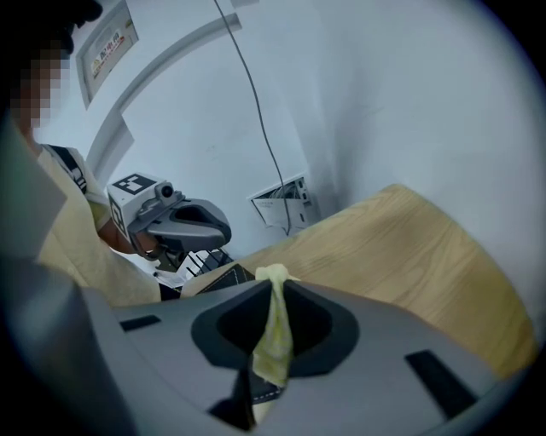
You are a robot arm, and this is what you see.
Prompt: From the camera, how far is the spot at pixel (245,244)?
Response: About 845 mm.

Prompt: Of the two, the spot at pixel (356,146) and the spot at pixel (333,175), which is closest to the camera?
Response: The spot at pixel (356,146).

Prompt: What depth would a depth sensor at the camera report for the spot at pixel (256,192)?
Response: Estimated at 643 mm.

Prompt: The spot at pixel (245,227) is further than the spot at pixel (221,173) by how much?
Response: Around 205 mm, I think.

